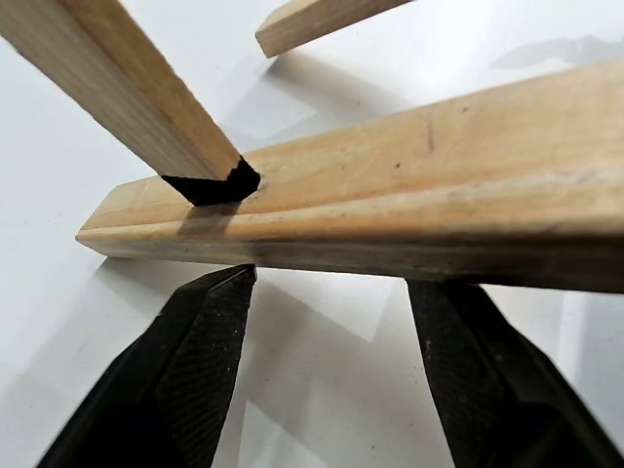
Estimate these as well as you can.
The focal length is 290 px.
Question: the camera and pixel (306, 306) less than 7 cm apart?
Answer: No

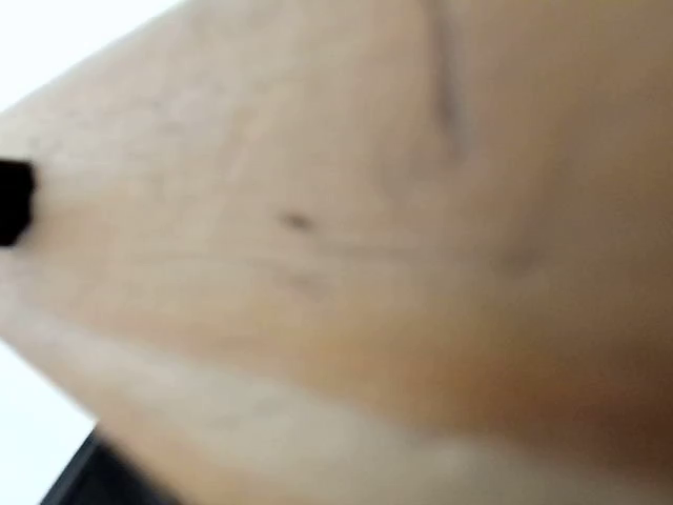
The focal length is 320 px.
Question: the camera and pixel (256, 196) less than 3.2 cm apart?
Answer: No

